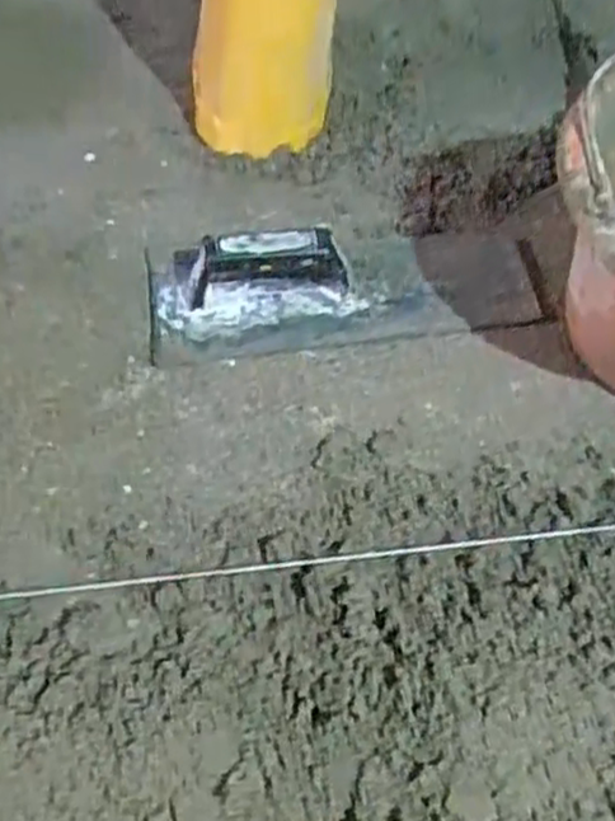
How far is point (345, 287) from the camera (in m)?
0.62
